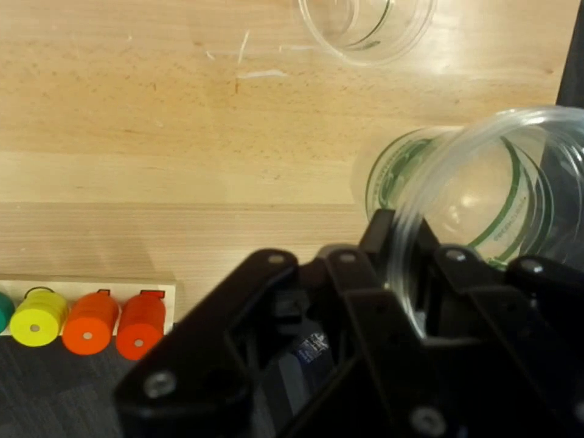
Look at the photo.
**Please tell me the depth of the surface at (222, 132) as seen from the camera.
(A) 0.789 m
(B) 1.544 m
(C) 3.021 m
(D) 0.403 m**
(D) 0.403 m

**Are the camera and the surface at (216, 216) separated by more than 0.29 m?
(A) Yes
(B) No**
(A) Yes

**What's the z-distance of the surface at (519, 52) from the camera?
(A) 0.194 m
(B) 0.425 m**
(B) 0.425 m

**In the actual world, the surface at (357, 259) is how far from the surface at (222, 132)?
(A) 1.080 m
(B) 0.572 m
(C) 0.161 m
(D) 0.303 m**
(D) 0.303 m

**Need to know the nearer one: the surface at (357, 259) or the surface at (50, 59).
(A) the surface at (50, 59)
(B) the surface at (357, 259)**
(B) the surface at (357, 259)

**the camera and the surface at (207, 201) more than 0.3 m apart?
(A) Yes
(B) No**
(A) Yes

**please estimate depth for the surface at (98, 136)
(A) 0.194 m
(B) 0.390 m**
(B) 0.390 m

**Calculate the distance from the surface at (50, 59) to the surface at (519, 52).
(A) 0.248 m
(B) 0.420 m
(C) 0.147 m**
(B) 0.420 m

